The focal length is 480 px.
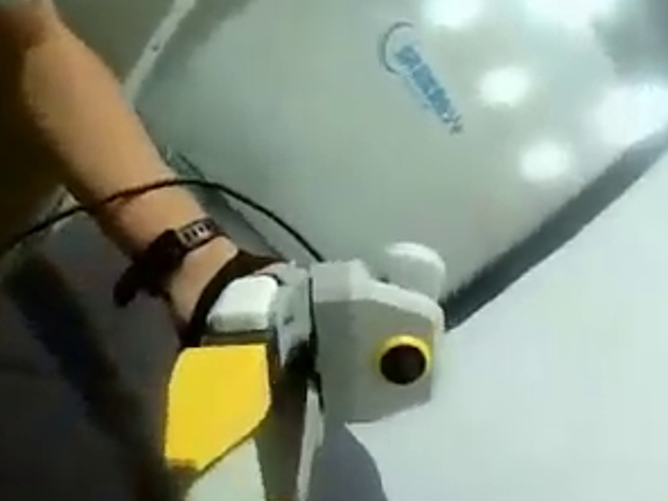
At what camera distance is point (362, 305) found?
0.595 feet

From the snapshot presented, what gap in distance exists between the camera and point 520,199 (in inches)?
40.10

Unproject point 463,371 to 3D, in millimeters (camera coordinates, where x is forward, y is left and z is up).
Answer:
(930, -271, -233)

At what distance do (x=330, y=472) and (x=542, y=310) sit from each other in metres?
0.556

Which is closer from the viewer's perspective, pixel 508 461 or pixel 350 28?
pixel 508 461

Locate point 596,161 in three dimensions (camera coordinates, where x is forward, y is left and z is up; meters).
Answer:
(1.021, -0.641, 0.240)

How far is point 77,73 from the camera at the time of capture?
0.959 ft

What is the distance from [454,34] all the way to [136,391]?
2.812 ft

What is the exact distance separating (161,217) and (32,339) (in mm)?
159

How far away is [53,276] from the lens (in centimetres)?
39.0

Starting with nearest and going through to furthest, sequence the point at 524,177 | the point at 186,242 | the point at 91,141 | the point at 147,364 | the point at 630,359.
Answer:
the point at 186,242 → the point at 91,141 → the point at 147,364 → the point at 630,359 → the point at 524,177

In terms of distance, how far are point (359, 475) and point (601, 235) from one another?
0.734 metres

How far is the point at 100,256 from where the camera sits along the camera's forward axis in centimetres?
49.7

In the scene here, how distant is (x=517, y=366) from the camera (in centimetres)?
84.9

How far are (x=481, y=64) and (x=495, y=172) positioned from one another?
0.757 feet

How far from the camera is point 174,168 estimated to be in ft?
2.880

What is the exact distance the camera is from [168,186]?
0.933 ft

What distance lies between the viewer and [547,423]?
716mm

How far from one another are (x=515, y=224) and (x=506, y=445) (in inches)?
19.82

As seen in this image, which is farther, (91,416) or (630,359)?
(630,359)

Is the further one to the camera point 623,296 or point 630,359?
point 623,296

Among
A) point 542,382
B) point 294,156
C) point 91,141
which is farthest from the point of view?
point 294,156

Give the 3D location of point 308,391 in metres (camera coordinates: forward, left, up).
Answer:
(0.186, 0.010, -0.056)
